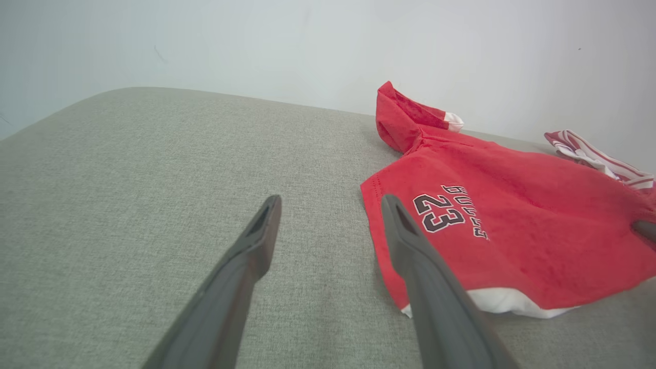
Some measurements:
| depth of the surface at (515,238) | 221 mm |
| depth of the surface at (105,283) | 159 mm |
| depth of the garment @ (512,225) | 228 mm |
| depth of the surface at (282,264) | 187 mm |
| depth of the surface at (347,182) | 264 mm |
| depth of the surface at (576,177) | 242 mm |
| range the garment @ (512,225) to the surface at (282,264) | 215 mm |
